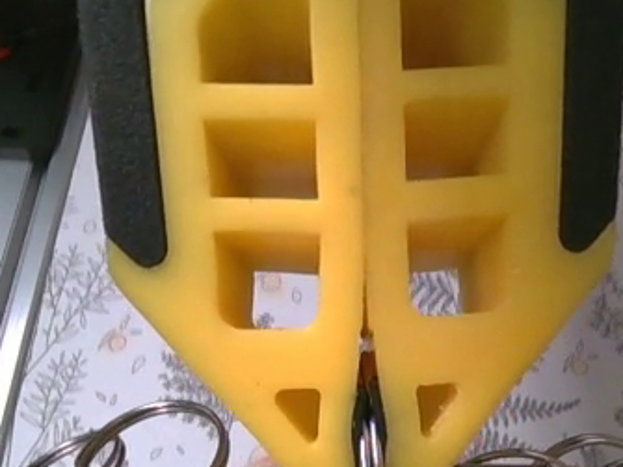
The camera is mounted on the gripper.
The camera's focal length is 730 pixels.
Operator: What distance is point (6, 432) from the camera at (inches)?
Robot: 11.8 in
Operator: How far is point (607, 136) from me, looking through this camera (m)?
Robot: 0.069 m
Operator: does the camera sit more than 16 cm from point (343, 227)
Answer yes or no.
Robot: no
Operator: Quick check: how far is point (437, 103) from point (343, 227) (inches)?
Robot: 0.6 in
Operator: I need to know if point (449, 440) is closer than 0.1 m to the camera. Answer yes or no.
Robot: yes
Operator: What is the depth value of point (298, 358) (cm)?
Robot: 7.4 cm
